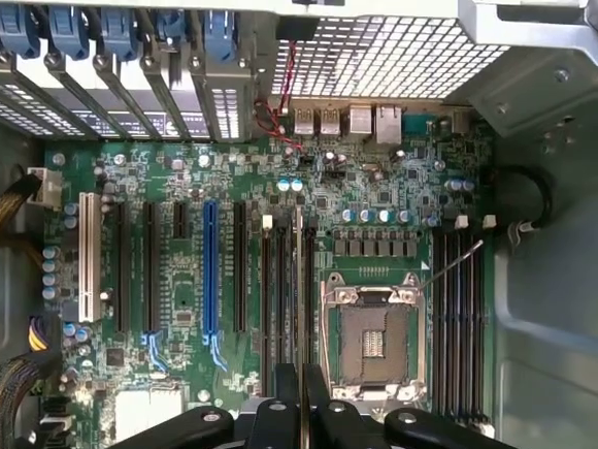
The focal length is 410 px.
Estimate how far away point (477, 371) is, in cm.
29.4
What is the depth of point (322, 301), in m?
0.29
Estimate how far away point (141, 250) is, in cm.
28.3
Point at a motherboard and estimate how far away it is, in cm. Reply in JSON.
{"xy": [204, 265], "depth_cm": 27.9}
